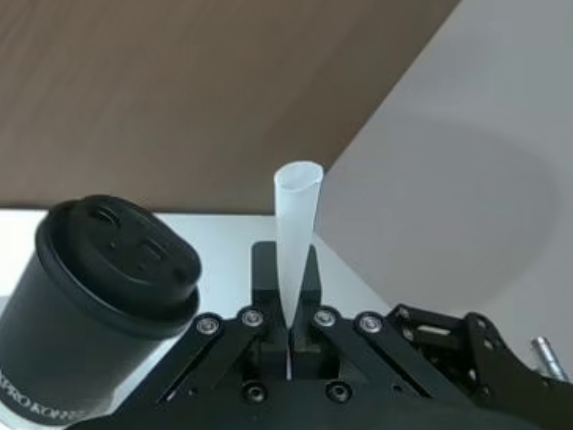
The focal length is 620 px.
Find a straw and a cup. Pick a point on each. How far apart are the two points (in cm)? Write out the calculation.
Straw: at (296, 218), depth ≈ 15.7 cm
Cup: at (81, 318), depth ≈ 27.6 cm
Gap across the image ≈ 10.9 cm
Depth gap = 27.6 − 15.7 = 11.9 cm
Straight-line distance = √(gap across the image² + depth gap²) = √(10.9² + 11.9²) = 16.1 cm
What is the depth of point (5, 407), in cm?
29.8
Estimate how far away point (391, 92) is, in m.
0.83
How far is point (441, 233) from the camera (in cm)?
76.1
